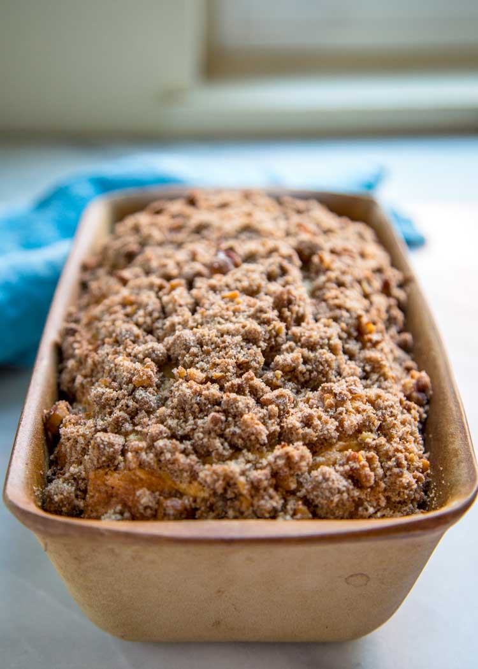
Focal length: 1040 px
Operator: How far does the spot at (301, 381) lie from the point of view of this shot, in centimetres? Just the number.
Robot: 31.7
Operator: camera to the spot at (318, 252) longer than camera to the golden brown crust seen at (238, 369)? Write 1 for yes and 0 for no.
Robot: 1
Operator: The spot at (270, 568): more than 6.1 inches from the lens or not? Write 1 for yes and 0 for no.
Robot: 1
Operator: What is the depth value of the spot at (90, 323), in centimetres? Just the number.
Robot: 35.3
